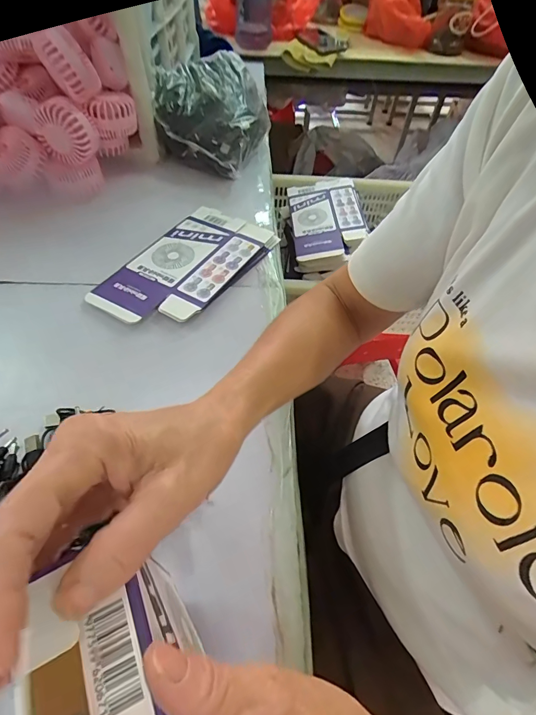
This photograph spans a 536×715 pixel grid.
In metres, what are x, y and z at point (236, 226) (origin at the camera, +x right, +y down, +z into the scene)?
(-0.042, -0.176, 0.520)

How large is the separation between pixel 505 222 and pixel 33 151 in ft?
1.765

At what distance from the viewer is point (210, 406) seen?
209 millimetres

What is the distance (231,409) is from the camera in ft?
0.685

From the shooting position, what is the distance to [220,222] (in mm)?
525

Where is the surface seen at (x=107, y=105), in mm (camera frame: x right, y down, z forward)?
(-210, -329, 506)

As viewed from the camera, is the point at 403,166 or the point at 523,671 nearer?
the point at 523,671

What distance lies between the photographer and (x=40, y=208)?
1.715ft

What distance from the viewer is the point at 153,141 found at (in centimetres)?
61.3

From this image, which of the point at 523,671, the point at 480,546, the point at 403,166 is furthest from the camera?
the point at 403,166

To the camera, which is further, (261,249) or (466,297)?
(261,249)

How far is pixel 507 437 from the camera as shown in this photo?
19.7 cm

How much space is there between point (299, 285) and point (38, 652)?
21.37 inches

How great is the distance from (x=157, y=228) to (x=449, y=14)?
94.6 cm

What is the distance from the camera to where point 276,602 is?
27.8cm

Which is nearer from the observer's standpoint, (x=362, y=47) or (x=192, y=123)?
(x=192, y=123)

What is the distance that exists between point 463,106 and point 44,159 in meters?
2.257

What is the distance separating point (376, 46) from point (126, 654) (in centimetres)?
121.6

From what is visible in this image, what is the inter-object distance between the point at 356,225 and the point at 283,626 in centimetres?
58.1

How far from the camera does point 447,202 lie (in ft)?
0.790

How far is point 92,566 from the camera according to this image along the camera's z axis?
0.138 m

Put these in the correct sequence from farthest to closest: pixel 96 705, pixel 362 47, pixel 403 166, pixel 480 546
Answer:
pixel 403 166 → pixel 362 47 → pixel 480 546 → pixel 96 705

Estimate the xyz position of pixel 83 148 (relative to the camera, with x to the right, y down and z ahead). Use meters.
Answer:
(-0.239, -0.270, 0.501)
